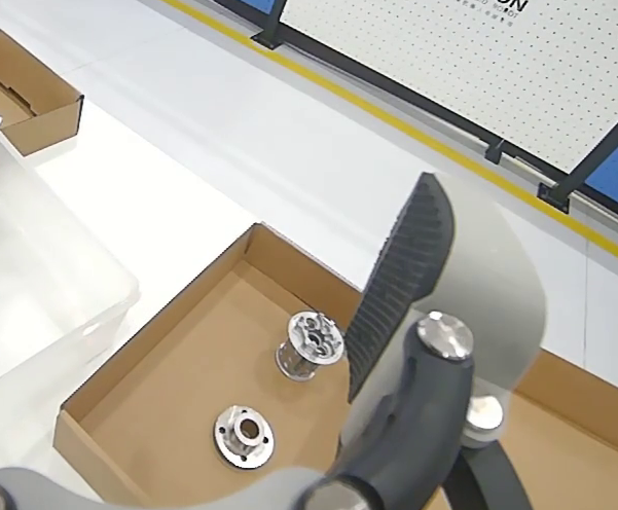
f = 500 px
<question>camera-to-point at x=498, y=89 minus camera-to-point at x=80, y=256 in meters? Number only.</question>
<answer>1.48</answer>
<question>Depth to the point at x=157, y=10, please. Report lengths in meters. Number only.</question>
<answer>2.10</answer>
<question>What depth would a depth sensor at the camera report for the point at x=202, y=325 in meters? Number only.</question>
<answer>0.54</answer>
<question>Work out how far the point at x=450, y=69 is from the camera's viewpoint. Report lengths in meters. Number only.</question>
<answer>1.97</answer>
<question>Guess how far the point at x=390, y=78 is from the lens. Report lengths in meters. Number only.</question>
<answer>2.07</answer>
